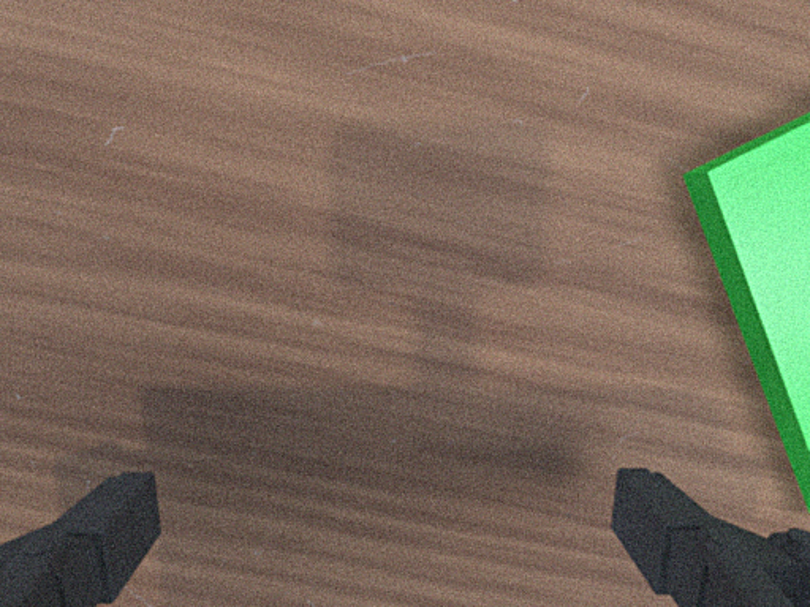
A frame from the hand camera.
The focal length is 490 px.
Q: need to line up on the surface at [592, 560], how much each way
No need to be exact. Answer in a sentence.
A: Lining the jaws up with the surface at [592, 560] requires a translation of 58 mm right and 31 mm down.
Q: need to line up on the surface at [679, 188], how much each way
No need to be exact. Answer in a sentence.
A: Lining the jaws up with the surface at [679, 188] requires a translation of 71 mm right and 72 mm up.
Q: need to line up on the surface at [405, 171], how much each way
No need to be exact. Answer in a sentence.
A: Lining the jaws up with the surface at [405, 171] requires a translation of 4 mm right and 77 mm up.
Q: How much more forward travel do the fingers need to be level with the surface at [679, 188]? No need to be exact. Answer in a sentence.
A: The gripper's remaining advance to be level with the surface at [679, 188] is 17 mm.
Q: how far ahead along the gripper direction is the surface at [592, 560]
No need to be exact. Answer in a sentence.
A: Looking down the gripper's axis, the fingertips are behind the surface at [592, 560] by 16 mm.
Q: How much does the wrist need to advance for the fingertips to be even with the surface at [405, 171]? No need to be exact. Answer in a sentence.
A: The remaining forward travel before the fingers are even with the surface at [405, 171] is 18 mm.
